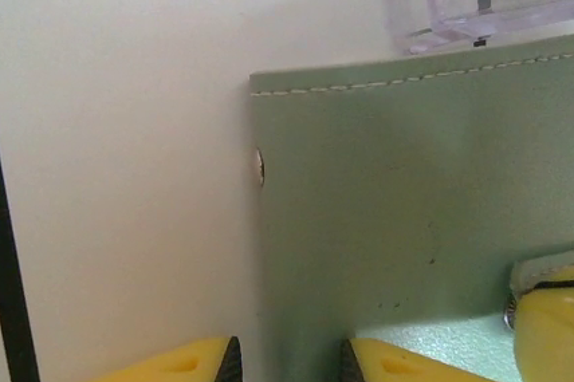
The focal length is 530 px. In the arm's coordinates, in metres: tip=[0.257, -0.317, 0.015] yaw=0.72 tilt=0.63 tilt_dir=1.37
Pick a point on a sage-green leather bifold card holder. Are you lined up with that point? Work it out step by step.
Sage-green leather bifold card holder: pixel (433, 207)
Spot straight below the gripper: (291, 362)
Error right in the image ≈ 0.023 m
Error up in the image ≈ 0.028 m
Image right, in the arm's axes = (cos(yaw), sin(yaw)) = (cos(0.72), sin(0.72)) = (0.752, 0.659)
Image up, in the arm's axes = (-sin(yaw), cos(yaw)) = (-0.659, 0.752)
Move = error right · image right + error up · image up = 0.023 · (0.752, 0.659) + 0.028 · (-0.659, 0.752) = (-0.001, 0.036) m
New position = tip + move = (0.257, -0.317) + (-0.001, 0.036) = (0.256, -0.281) m
Length of the move = √((-0.001)² + 0.036²) = 0.036 m
Lined up (within 0.02 m)? 0.036 ≥ 0.02, so no
